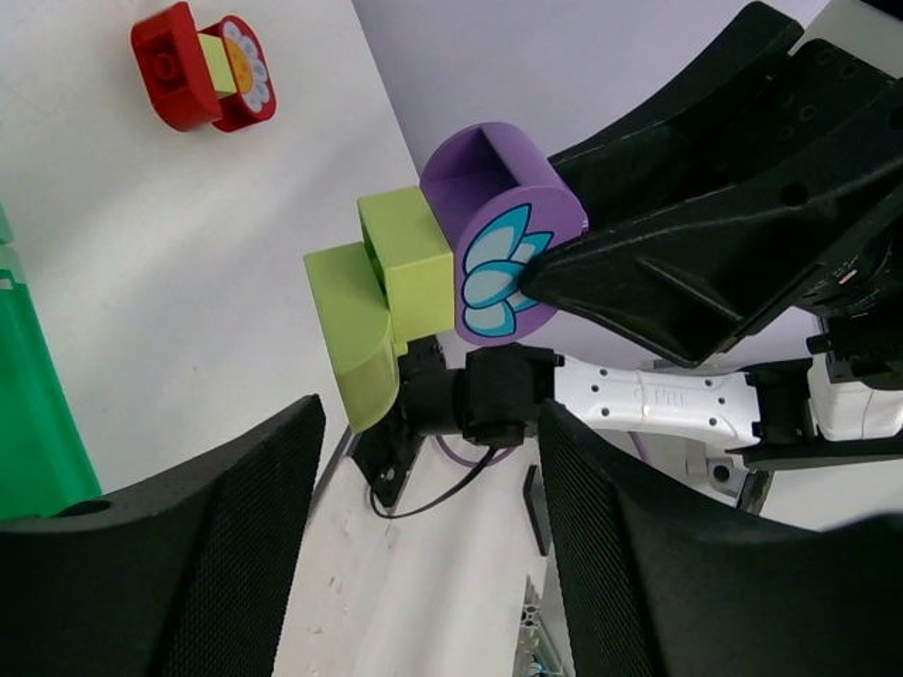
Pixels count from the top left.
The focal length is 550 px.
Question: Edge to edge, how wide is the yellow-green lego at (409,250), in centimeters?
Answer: 2.0cm.

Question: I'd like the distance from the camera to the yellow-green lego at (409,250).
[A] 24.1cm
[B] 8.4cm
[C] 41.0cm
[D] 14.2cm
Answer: D

